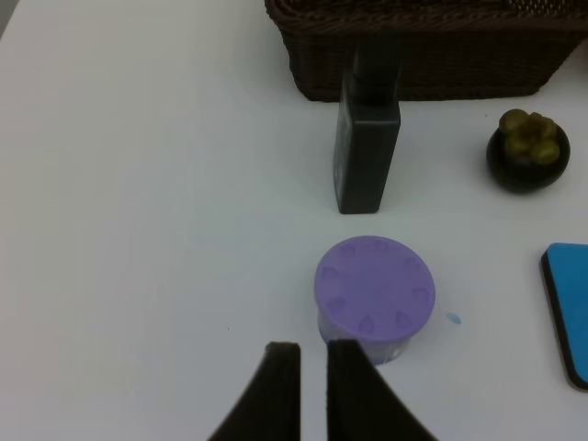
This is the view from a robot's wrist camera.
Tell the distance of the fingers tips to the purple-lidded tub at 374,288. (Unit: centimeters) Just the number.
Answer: 23.1
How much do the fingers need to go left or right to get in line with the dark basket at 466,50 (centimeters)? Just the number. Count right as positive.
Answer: 13.7
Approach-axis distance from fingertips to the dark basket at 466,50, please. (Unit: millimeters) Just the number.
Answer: 382
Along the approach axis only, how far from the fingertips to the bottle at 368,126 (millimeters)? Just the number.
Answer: 262
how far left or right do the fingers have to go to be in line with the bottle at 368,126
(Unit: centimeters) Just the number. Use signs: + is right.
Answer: 4.4
